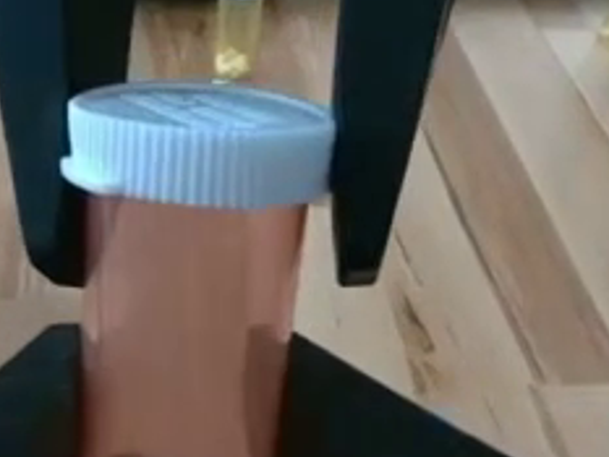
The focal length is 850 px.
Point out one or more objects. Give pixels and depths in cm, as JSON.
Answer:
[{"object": "pink medicine bottle", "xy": [176, 372], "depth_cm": 8.7}]

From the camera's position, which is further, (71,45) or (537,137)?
(537,137)

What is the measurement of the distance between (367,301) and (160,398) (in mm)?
296

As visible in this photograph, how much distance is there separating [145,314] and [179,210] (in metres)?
0.01

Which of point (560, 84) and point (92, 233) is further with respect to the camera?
point (560, 84)

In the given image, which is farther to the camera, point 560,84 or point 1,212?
point 560,84

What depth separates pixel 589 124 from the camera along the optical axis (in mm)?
493

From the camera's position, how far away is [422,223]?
42.1 centimetres

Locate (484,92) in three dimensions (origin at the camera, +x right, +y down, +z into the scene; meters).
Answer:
(0.095, -0.075, 0.501)

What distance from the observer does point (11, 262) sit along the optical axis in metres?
0.36

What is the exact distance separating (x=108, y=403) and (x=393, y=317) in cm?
29.4

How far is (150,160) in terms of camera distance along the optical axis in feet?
0.27

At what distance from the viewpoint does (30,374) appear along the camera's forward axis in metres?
0.08

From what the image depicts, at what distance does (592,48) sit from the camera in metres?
0.55

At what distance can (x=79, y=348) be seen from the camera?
93mm

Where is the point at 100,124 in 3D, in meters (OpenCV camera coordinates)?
(-0.020, -0.010, 0.082)

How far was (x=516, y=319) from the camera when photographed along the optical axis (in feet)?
1.27

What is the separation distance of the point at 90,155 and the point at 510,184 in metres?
0.38
